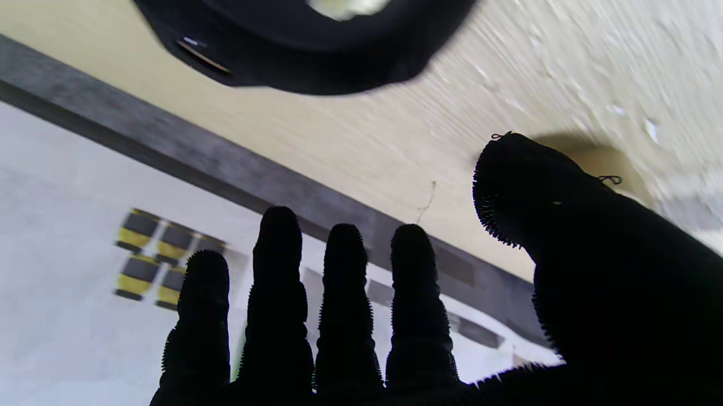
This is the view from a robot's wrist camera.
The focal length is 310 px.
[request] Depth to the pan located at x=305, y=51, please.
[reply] approximately 0.233 m
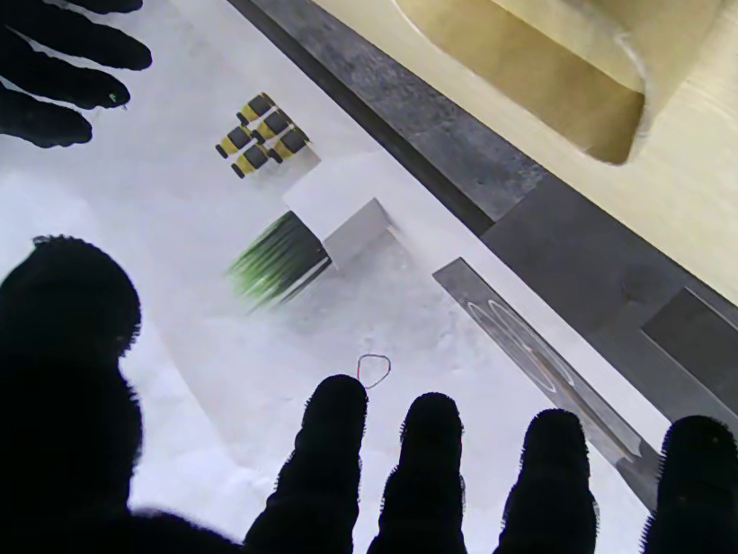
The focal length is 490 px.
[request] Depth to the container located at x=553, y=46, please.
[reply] approximately 0.266 m
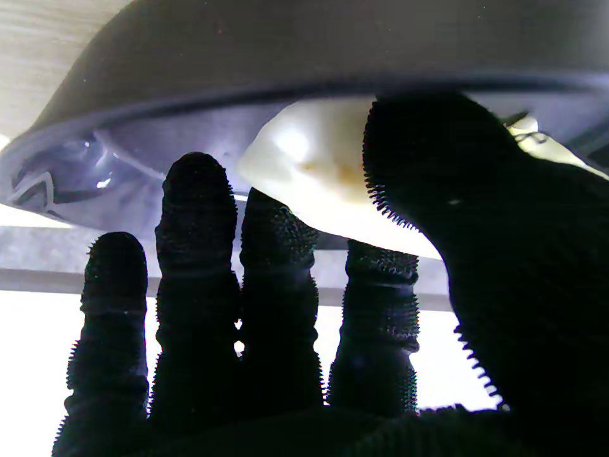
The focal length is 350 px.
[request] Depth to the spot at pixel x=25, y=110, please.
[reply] approximately 0.108 m
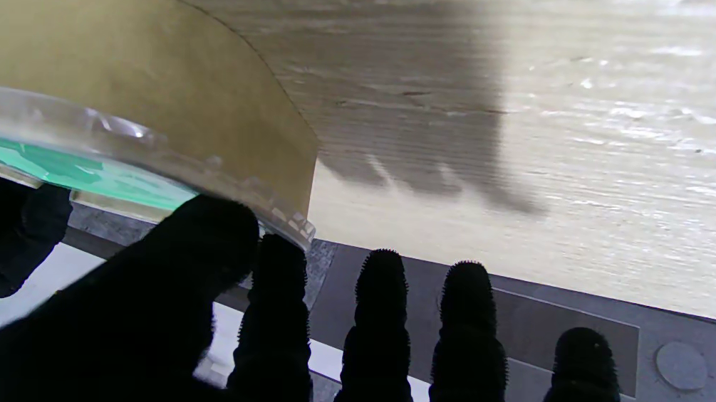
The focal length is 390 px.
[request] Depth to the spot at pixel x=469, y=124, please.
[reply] approximately 0.114 m
